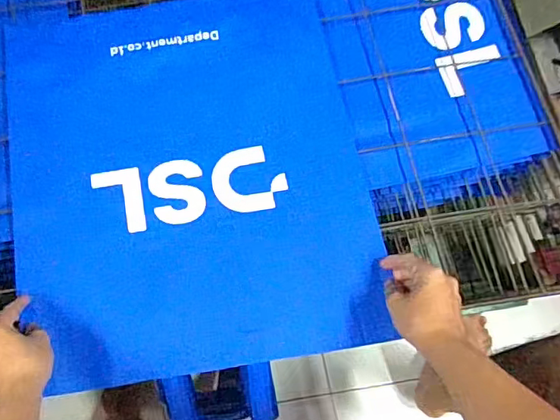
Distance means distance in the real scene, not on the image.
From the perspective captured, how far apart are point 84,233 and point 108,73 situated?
22.9 cm

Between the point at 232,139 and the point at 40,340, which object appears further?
the point at 232,139

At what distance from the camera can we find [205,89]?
2.225ft

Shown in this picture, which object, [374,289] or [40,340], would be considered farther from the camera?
[374,289]

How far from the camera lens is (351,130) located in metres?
0.682

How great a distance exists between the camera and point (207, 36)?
0.686 m

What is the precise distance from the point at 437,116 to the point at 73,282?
20.71 inches

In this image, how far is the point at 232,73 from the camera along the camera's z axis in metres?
0.692

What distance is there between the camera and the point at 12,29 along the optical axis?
65.5cm

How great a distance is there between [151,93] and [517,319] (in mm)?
921

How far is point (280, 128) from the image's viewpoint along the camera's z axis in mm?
672

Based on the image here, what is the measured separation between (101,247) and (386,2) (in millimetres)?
548

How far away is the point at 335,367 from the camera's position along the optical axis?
36.62 inches

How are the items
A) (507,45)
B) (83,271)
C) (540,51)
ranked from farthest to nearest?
1. (540,51)
2. (507,45)
3. (83,271)

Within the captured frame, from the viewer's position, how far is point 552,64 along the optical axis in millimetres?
1173

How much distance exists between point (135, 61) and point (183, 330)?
1.226 ft

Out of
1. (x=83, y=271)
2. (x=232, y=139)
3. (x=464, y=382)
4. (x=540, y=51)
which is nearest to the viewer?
(x=464, y=382)

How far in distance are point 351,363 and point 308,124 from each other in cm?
47.3

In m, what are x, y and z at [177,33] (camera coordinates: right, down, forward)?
(-0.150, -0.258, 0.691)

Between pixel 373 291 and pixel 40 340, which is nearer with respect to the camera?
pixel 40 340

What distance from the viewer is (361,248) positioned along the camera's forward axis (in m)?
0.625

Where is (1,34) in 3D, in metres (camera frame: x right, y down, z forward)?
(-0.411, -0.260, 0.653)

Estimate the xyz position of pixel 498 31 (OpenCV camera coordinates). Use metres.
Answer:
(0.305, -0.259, 0.765)
